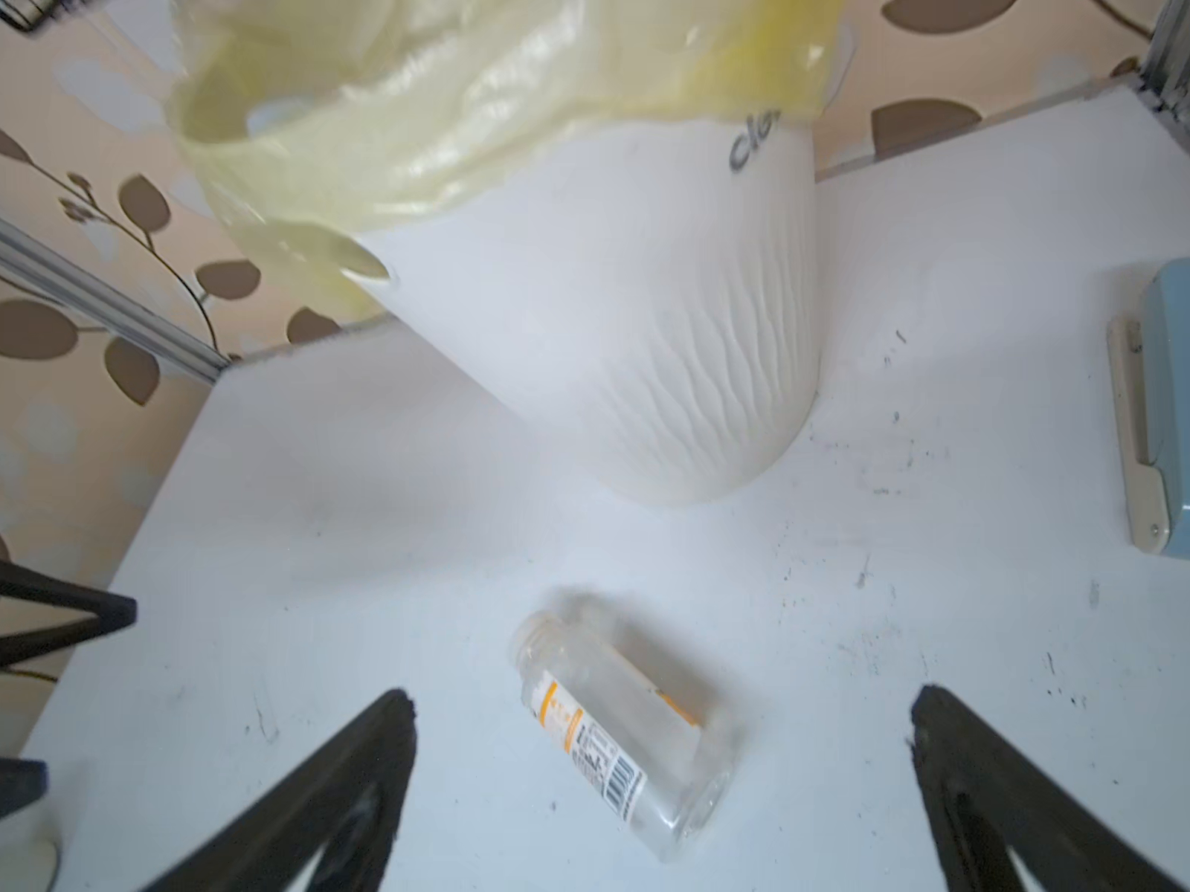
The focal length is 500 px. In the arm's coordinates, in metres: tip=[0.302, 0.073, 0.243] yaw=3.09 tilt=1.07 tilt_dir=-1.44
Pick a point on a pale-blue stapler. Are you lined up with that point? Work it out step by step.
Pale-blue stapler: at (1179, 354)
Spot straight below the gripper: (794, 756)
Offset right in the image ≈ 0.227 m
Offset up in the image ≈ 0.159 m
Image right, in the arm's axes = (cos(yaw), sin(yaw)) = (cos(3.09), sin(3.09)) = (-0.999, 0.052)
Image up, in the arm's axes = (-sin(yaw), cos(yaw)) = (-0.052, -0.999)
Move = offset right × image right + offset up × image up = 0.227 × (-0.999, 0.052) + 0.159 × (-0.052, -0.999) = (-0.235, -0.147) m
New position = tip + move = (0.302, 0.073) + (-0.235, -0.147) = (0.067, -0.074) m
Length of the move = √((-0.235)² + (-0.147)²) = 0.277 m
Lined up (within 0.02 m)? 0.277 ≥ 0.02, so no
